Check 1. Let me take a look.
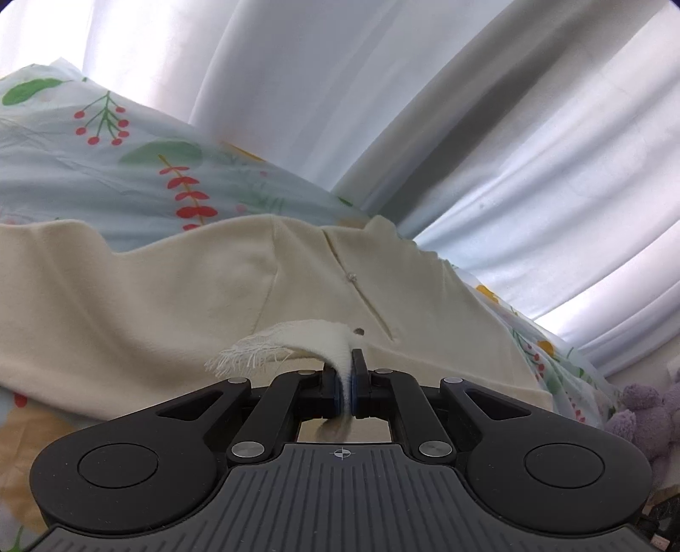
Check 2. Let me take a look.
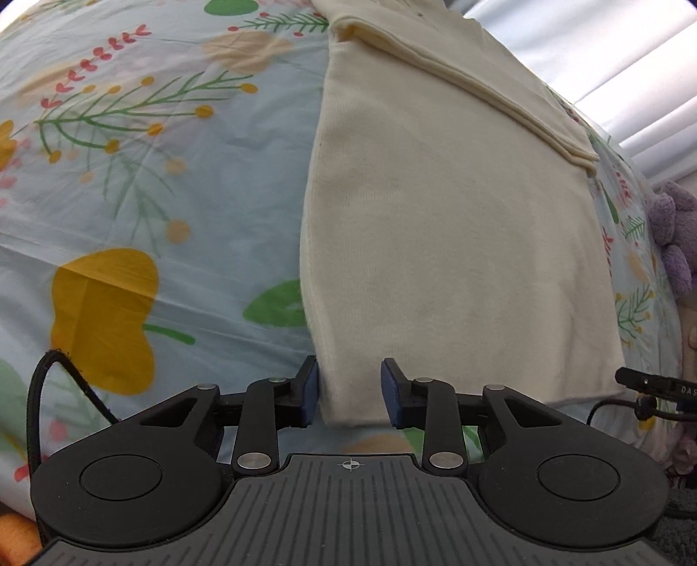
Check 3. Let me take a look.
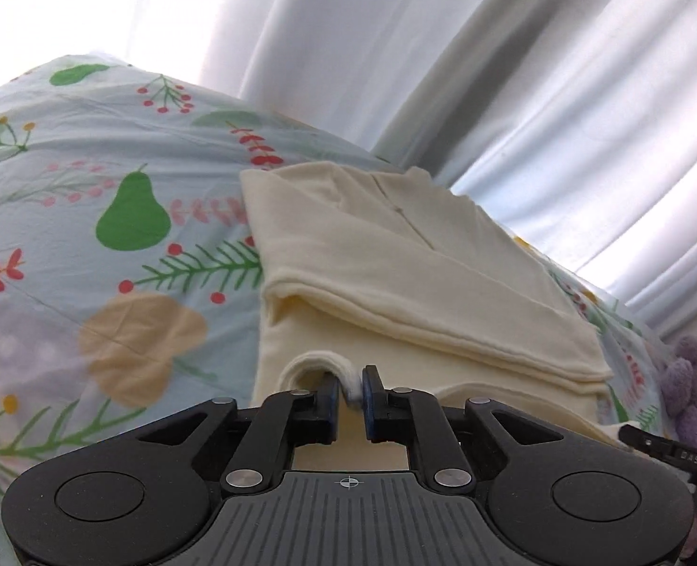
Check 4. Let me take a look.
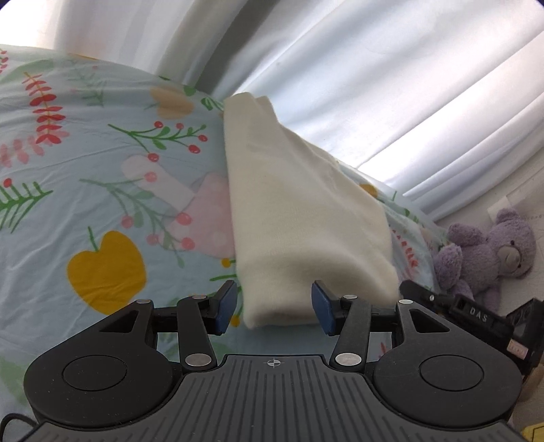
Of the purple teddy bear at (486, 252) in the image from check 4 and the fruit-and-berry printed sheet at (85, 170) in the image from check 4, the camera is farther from the purple teddy bear.
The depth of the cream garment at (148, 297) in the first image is 18 centimeters.
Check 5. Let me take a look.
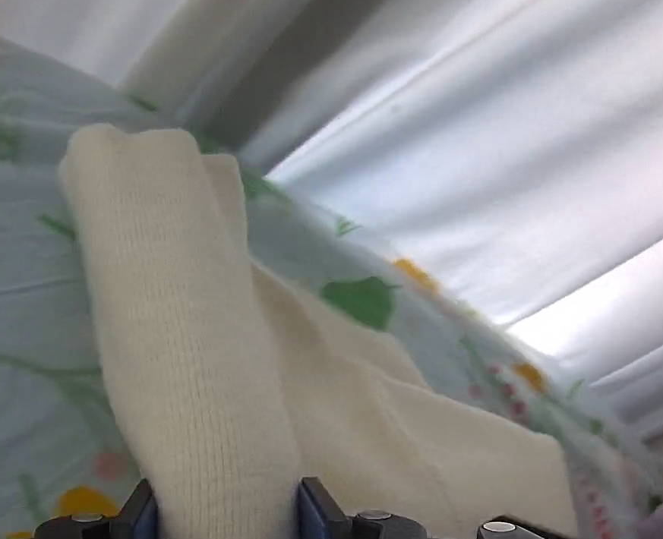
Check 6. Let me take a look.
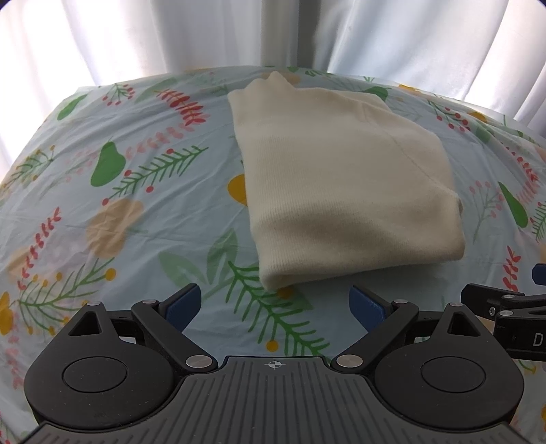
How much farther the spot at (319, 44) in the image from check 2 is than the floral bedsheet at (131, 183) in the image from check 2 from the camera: 9 centimeters.
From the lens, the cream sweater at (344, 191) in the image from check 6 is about 20 centimeters away.
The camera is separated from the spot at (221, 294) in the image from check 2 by 15 centimeters.
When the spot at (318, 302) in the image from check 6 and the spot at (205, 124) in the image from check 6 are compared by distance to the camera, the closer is the spot at (318, 302) in the image from check 6.
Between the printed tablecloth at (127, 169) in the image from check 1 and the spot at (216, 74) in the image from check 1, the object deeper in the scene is the spot at (216, 74) in the image from check 1.
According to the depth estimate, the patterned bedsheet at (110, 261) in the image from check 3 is 19 centimeters from the camera.
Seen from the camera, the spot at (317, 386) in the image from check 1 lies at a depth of 10 centimeters.
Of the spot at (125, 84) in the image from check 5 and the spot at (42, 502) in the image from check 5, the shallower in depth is the spot at (42, 502) in the image from check 5.
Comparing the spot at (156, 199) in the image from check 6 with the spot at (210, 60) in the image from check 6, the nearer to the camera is the spot at (156, 199) in the image from check 6.
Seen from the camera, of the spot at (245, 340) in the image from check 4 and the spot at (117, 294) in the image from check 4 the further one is the spot at (245, 340) in the image from check 4.
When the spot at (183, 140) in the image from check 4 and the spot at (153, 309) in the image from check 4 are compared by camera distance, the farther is the spot at (183, 140) in the image from check 4.
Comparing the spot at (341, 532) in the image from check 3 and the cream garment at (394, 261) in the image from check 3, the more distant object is the cream garment at (394, 261) in the image from check 3.
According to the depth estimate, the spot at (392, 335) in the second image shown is 18 centimeters from the camera.
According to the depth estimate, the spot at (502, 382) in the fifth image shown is 46 centimeters from the camera.
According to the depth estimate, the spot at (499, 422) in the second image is 7 centimeters from the camera.
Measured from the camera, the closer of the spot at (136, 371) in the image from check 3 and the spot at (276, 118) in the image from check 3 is the spot at (136, 371) in the image from check 3.
